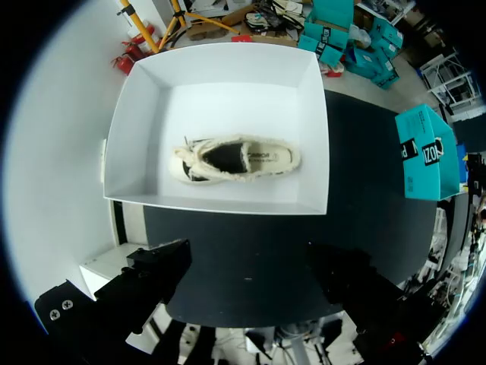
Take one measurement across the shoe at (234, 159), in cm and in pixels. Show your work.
Actual size ≈ 7.4 cm
Opposite edges: (233, 135), (236, 180)
Size in pixels = √((236 - 233)² + (180 - 135)²) = 45 px
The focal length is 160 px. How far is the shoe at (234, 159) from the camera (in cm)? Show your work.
Depth = focal length · actual size / size in pixels = 160 · 7.4 / 45 = 26.3 cm
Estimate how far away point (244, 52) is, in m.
0.228
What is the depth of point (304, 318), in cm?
35.1
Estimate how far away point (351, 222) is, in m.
0.348
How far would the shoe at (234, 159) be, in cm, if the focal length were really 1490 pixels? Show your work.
Depth = focal length · actual size / size in pixels = 1490 · 7.4 / 45 = 245.0 cm
